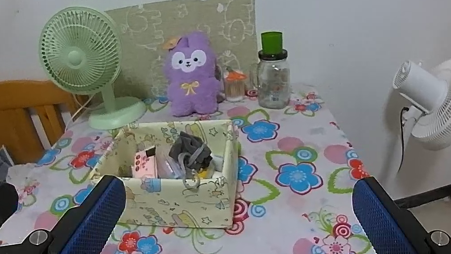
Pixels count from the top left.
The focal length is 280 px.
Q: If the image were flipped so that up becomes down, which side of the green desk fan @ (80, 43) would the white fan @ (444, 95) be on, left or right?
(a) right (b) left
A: a
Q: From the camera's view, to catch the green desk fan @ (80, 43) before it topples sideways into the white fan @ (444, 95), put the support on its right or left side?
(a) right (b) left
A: a
